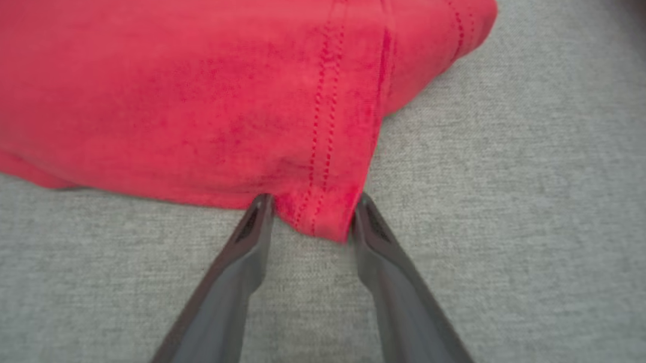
Q: What's the distance from my viewpoint to the stitched red hem located at (323, 203)? Tell me briefly.
A: Depth: 9.8 cm.
Q: Hey, which is nearer the camera, pixel (475, 90) or pixel (314, 40)? Tell me briefly.
A: Pixel (314, 40) is closest.
Q: Depth to pixel (557, 44), please. Tell me briefly.
A: 14.1 cm.
Q: What's the z-distance of pixel (326, 75) from the camera? Tell me briefly.
A: 9.1 cm from the camera.
Q: what is distance of pixel (53, 177) to the camera
Tell me briefly.
A: Roughly 9.4 cm.
Q: Work out how far pixel (95, 249) is from the camera's viewpoint. Tell me briefly.
A: Roughly 9.2 cm from the viewpoint.
Q: What depth does the camera see pixel (306, 89) at? Tell me briefly.
A: About 9.0 cm.
